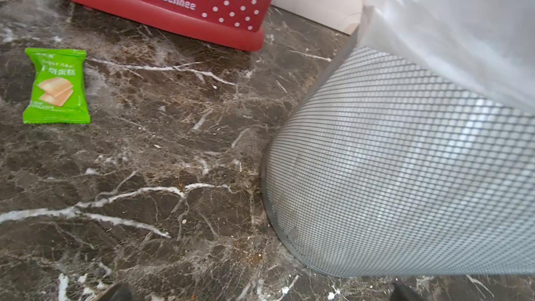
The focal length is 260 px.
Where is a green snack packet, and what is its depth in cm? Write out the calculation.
Pixel: (59, 98)
Edge pixels: (56, 49), (56, 122)
Apparent size = 122 − 49 = 73 px
Real size ≈ 8.0 cm
Distance = focal length × real size ÷ apparent size = 260 × 8.0 ÷ 73 = 28.5 cm
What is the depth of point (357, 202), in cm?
20.0
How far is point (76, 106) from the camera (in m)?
0.27
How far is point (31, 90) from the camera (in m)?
0.27
